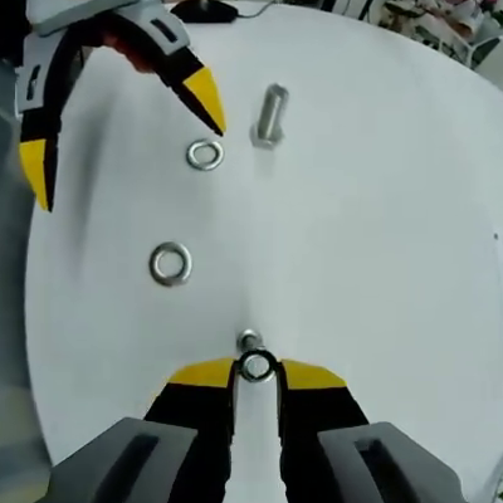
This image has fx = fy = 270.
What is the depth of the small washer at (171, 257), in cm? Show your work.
True size ≈ 3.6 cm
Endpoints: (171, 242), (171, 286)
Size in pixels = 286 − 242 = 44 px
Depth = focal length × true size ÷ size in pixels = 270 × 3.6 ÷ 44 = 22.1 cm
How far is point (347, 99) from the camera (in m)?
0.28
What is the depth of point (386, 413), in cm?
19.3
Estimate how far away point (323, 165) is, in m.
0.25
